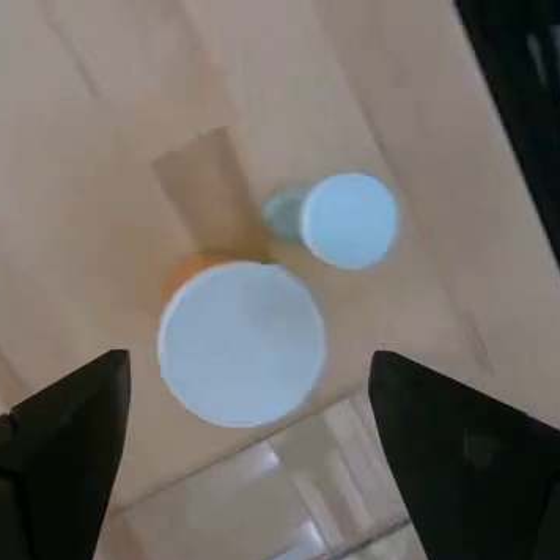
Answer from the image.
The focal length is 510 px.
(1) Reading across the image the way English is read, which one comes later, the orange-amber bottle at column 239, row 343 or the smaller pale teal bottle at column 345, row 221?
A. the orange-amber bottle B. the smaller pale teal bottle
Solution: B
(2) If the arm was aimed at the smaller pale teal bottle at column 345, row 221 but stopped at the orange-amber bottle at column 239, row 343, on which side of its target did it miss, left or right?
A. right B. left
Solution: B
